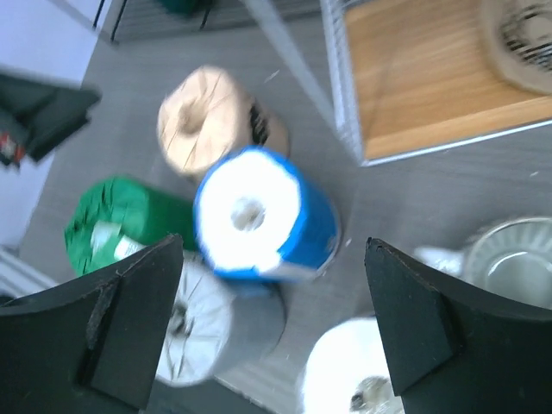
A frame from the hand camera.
From the camera's view, is the grey roll at [203, 323] to the right of my hand?
A. Yes
B. No
B. No
If the gripper's fingertips can travel only 30cm, is the ribbed grey-white mug at [509, 259] within reach?
A. Yes
B. No
A. Yes
Which side of the image would the ribbed grey-white mug at [509, 259] move toward on its way to the blue-wrapped roll at [259, 221], the left or the right?
A. right
B. left
B. left
